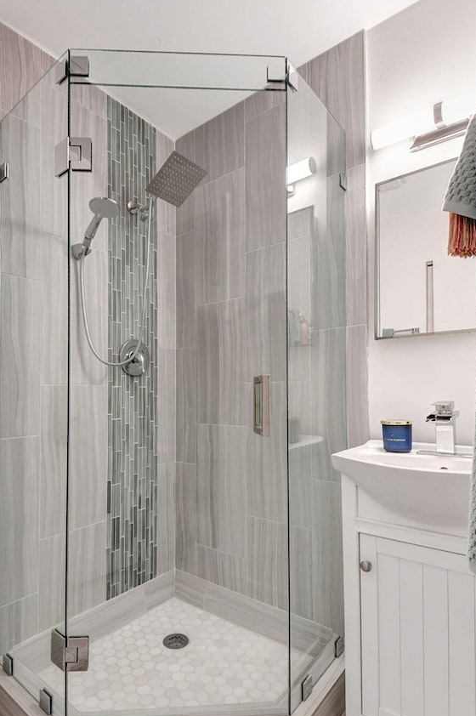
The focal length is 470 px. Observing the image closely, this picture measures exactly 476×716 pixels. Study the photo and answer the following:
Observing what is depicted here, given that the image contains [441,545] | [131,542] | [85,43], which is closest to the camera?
[441,545]

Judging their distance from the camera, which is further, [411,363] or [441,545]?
[411,363]

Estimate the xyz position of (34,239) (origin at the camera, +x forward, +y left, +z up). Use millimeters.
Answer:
(1588, 688, 400)

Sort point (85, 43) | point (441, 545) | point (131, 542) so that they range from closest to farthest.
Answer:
point (441, 545) < point (131, 542) < point (85, 43)

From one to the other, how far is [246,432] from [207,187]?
81cm

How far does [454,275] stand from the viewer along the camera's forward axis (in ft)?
5.26

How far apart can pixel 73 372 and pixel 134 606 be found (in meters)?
0.80

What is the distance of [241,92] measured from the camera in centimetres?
150

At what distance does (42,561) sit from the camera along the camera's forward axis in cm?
151

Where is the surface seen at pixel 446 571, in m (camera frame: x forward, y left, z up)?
(1.27, -0.56, -0.57)

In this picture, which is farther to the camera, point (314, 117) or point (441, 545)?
point (314, 117)

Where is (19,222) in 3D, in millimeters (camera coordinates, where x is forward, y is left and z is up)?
(1652, 770, 477)

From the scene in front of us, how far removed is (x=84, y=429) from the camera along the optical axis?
1.50 metres

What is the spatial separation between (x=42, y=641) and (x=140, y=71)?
1.80 m

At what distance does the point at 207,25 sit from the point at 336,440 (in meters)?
1.67

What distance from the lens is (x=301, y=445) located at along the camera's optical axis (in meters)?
1.57

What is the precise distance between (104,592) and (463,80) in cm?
208

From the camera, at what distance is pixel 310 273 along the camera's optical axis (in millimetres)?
1624

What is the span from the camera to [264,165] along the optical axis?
154 cm

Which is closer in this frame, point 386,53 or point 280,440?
point 280,440

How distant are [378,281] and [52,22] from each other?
157cm

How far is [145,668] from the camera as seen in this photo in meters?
1.47

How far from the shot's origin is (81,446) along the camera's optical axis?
1.49m
